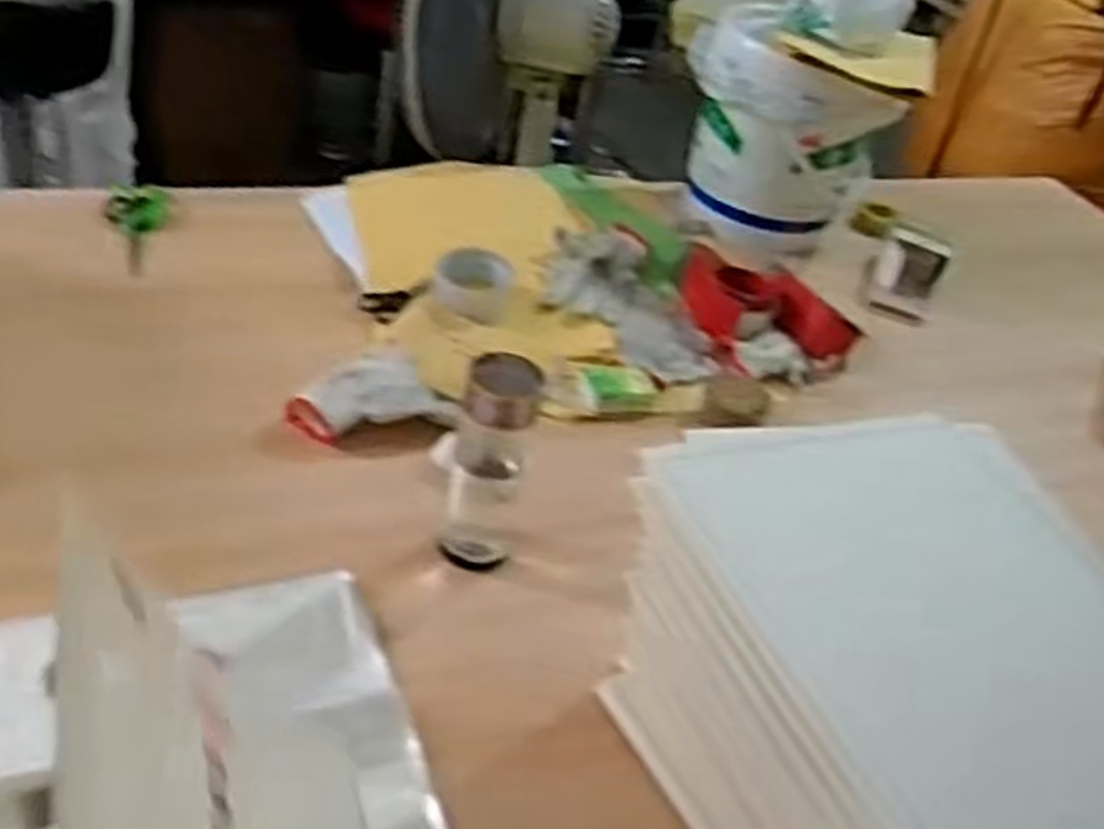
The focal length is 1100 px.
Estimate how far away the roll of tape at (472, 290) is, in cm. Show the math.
Endpoints: (430, 285), (514, 285)
True size ≈ 9.3 cm
Size in the image = 514 - 430 = 84 px
Depth = focal length × true size / size in the image = 1100 × 9.3 / 84 = 121.8 cm
